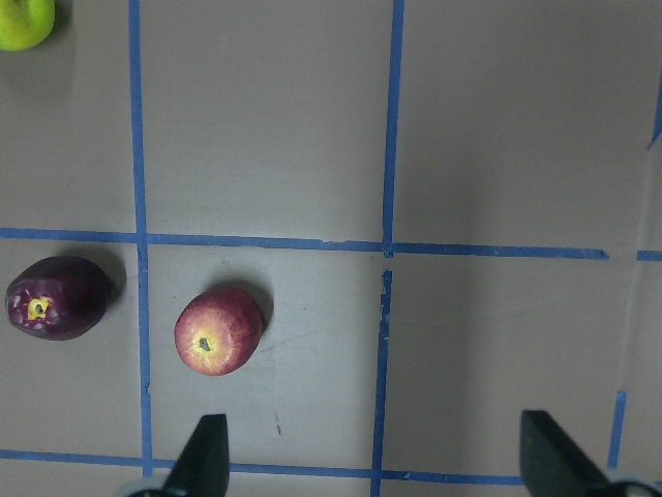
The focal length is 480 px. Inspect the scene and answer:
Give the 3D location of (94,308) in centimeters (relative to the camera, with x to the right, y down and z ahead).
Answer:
(-21.8, 5.2, 43.6)

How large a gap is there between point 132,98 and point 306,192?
0.605 feet

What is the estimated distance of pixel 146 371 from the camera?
1.617 ft

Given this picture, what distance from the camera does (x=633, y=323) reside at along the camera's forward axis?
46.5cm

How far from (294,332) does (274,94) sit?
230mm

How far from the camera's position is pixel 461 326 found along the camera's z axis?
1.550 ft

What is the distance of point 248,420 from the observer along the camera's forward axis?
497mm

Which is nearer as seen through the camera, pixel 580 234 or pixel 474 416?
pixel 580 234

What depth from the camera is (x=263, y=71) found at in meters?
0.442

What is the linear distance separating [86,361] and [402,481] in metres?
0.351

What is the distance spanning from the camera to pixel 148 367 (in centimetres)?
49.2

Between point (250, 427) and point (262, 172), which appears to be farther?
point (250, 427)

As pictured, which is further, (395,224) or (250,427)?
(250,427)

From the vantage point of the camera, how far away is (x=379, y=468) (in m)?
0.499

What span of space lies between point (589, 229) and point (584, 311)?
0.080 meters

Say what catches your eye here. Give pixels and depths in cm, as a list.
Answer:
- maroon apple (53, 297): 40.7 cm
- red apple (217, 331): 41.5 cm
- green apple (24, 20): 39.8 cm

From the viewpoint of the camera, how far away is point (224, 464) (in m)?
0.142

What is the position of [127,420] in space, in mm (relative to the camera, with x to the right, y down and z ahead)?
(-216, 178, 501)
